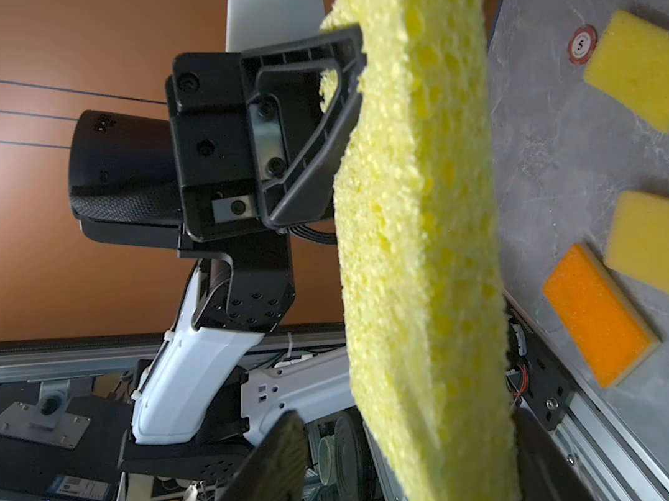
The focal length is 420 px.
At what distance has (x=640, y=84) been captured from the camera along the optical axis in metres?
0.32

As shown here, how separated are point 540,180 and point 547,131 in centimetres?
5.7

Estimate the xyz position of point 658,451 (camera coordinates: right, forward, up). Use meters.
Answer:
(0.284, 0.347, -0.165)

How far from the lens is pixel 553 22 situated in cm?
44.5

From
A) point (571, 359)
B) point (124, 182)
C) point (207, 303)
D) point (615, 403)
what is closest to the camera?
point (124, 182)

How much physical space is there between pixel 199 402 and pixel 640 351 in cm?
38.5

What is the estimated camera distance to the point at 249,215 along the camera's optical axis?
18.4 centimetres

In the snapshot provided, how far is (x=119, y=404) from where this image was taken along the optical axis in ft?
2.94

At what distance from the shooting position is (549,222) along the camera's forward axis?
0.46 meters

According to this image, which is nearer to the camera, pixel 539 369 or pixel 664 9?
pixel 664 9

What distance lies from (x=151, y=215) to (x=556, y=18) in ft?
1.57

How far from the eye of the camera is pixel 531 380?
1.607 feet

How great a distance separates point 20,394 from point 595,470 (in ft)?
2.70

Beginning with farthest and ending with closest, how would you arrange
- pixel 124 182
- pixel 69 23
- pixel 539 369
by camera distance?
pixel 69 23
pixel 539 369
pixel 124 182

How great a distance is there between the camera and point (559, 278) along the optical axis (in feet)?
1.40

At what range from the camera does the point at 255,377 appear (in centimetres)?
49.2

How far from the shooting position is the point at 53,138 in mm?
602

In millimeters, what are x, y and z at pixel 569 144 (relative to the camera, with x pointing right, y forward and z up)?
(268, 429, 113)

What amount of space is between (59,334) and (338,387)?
1.689ft

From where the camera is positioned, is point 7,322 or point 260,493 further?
point 7,322

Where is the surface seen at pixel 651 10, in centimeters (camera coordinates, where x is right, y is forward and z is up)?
(29.7, 32.5, 21.0)

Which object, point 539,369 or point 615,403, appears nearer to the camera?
point 615,403

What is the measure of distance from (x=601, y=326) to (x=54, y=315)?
0.76m
